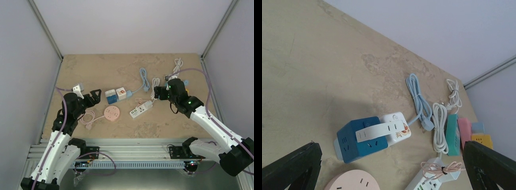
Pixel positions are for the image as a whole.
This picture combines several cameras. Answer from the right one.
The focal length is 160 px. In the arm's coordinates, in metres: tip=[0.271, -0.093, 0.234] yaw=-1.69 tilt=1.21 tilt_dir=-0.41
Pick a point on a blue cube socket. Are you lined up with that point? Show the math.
Blue cube socket: at (350, 141)
Spot straight below the gripper: (304, 189)
Gap right in the picture ≈ 0.034 m
Gap up in the picture ≈ 0.061 m
Picture right, in the arm's axes = (cos(yaw), sin(yaw)) = (cos(-1.69), sin(-1.69)) = (-0.119, -0.993)
Picture up, in the arm's axes = (-sin(yaw), cos(yaw)) = (0.993, -0.119)
Move = gap right · picture right + gap up · picture up = 0.034 · (-0.119, -0.993) + 0.061 · (0.993, -0.119) = (0.057, -0.041) m
Goal = tip + move = (0.271, -0.093) + (0.057, -0.041) = (0.328, -0.134) m
Length of the move = √(0.057² + (-0.041)²) = 0.070 m
Lined up (within 0.02 m)? 0.070 ≥ 0.02, so no
